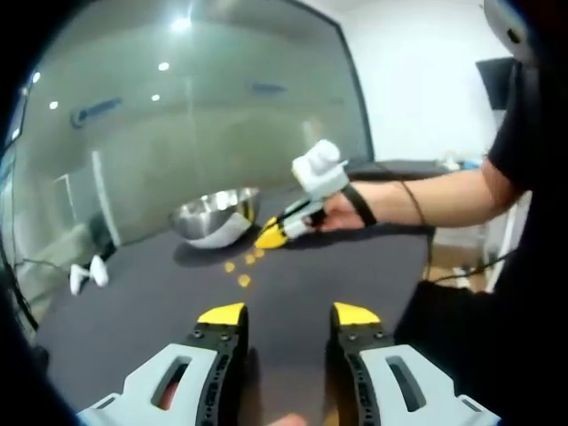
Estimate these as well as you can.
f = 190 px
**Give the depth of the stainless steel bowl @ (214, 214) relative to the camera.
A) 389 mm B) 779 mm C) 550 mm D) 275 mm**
D)

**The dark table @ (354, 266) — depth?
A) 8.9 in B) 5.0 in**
A)

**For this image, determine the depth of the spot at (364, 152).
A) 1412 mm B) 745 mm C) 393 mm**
A)

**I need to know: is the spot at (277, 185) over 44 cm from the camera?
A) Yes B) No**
A)

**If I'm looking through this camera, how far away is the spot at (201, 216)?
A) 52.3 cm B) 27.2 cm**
B)

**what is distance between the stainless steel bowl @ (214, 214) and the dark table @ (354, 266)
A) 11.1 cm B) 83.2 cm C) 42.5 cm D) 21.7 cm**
D)

